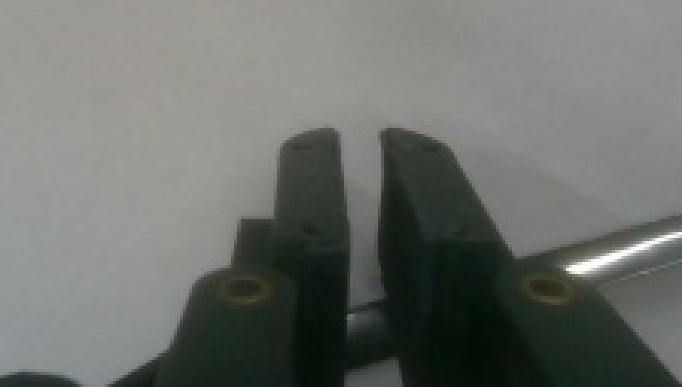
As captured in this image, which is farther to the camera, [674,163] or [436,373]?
[674,163]

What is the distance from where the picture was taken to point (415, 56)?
131 millimetres

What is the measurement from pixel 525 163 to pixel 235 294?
0.072m

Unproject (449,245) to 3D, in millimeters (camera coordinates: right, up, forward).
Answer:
(12, -6, 74)

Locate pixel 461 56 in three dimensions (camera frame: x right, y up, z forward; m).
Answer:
(0.023, 0.027, 0.130)

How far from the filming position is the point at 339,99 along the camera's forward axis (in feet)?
0.427

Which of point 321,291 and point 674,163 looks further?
point 674,163

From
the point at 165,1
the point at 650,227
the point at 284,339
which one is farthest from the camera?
the point at 165,1

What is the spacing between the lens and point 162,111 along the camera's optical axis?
0.133 metres

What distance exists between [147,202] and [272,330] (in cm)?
7.2

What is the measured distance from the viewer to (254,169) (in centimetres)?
12.8

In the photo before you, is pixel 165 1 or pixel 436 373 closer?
pixel 436 373

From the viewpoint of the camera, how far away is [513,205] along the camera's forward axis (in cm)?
12.2

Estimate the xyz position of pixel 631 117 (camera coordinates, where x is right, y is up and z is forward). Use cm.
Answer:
(5.3, 1.4, 12.4)

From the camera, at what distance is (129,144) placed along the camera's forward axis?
0.431 feet

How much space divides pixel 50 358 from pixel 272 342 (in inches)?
3.07

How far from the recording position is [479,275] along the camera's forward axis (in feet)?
0.247

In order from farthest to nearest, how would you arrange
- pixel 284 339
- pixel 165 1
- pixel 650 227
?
pixel 165 1 > pixel 650 227 > pixel 284 339

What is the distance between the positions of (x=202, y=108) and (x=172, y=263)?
32 mm

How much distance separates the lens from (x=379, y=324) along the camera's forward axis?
0.116 meters

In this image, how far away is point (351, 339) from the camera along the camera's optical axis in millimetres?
118

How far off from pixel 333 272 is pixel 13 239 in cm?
8.3

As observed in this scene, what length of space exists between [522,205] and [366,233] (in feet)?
0.108
